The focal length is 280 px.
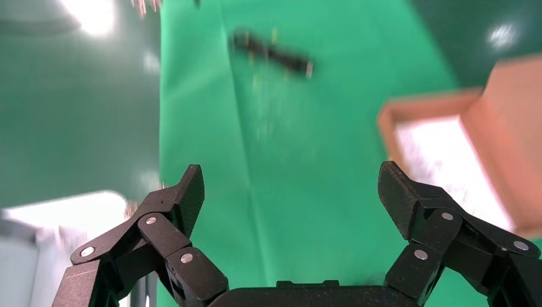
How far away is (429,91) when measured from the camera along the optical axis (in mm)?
555

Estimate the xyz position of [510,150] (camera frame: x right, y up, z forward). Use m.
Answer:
(0.375, 0.009, 0.435)

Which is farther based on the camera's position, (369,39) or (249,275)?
(369,39)

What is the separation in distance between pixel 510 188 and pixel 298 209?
1.117 feet

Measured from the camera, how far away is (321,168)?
50.3cm

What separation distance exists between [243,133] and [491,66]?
514mm

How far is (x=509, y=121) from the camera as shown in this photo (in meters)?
0.442

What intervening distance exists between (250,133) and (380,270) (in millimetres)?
322

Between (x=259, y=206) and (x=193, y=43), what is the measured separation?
1.329 ft

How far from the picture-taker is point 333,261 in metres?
0.444

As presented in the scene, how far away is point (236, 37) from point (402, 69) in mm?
374

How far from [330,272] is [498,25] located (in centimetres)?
63.4

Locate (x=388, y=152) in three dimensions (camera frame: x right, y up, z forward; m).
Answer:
(0.210, 0.007, 0.504)

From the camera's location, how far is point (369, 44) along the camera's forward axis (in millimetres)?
623

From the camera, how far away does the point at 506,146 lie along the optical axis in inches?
17.35

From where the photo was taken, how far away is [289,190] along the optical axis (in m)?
0.488

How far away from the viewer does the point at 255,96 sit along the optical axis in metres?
0.567

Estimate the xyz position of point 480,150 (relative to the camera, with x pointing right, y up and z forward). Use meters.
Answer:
(0.361, 0.010, 0.481)

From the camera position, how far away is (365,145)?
1.688 feet

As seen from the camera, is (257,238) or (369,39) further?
(369,39)
